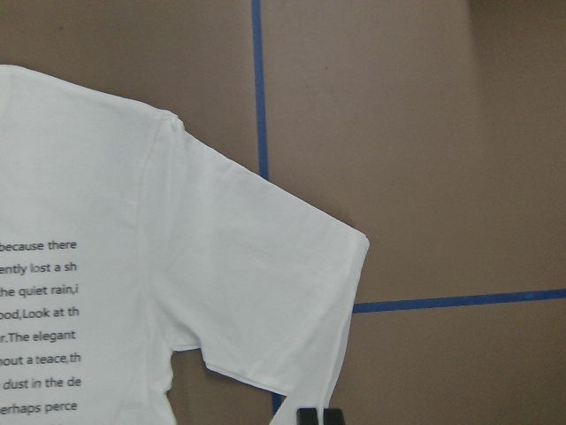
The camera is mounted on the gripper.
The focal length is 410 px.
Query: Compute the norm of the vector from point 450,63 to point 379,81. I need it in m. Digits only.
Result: 0.086
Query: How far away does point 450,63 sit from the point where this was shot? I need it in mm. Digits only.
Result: 467
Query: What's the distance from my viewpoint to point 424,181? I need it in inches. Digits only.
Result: 17.8
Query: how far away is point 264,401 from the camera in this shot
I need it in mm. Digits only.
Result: 420
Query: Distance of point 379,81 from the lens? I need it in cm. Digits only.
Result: 46.1
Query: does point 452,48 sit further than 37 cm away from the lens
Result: yes
